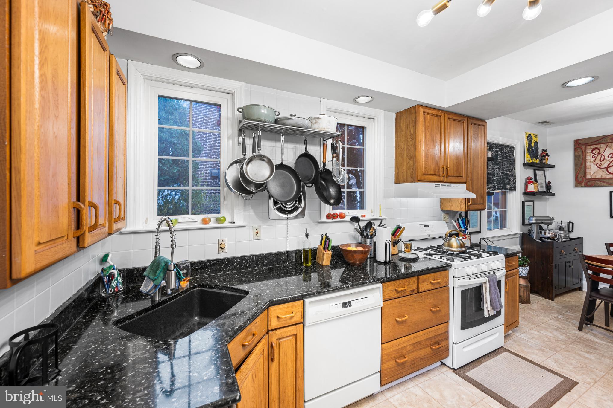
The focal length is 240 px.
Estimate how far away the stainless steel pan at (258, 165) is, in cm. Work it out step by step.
Opposite edges: (242, 167), (274, 167)
Real size ≈ 22.8 cm
Apparent size = 274 - 242 = 32 px
Depth = focal length * real size / apparent size = 240 * 22.8 / 32 = 171.0 cm
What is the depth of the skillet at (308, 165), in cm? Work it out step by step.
Opposite edges: (305, 137), (310, 187)
Real size ≈ 41.0 cm
Apparent size = sqrt((310 - 305)^2 + (187 - 137)^2) = 50 px
Depth = focal length * real size / apparent size = 240 * 41.0 / 50 = 196.8 cm
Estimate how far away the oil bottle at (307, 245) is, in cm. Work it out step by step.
Opposite edges: (307, 229), (307, 266)
Real size ≈ 31.2 cm
Apparent size = 266 - 229 = 37 px
Depth = focal length * real size / apparent size = 240 * 31.2 / 37 = 202.4 cm
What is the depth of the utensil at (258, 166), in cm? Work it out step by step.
Opposite edges: (242, 167), (275, 167)
Real size ≈ 22.9 cm
Apparent size = 275 - 242 = 33 px
Depth = focal length * real size / apparent size = 240 * 22.9 / 33 = 166.5 cm
